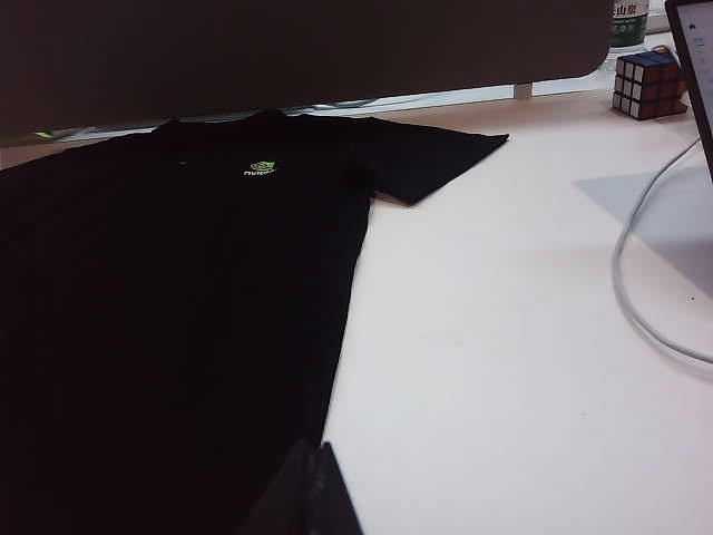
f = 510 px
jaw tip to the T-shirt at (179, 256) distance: 36.9 centimetres
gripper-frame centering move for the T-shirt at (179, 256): left: 15.3 centimetres, down: 13.7 centimetres
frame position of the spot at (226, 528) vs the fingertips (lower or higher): lower
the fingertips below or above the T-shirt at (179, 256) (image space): below
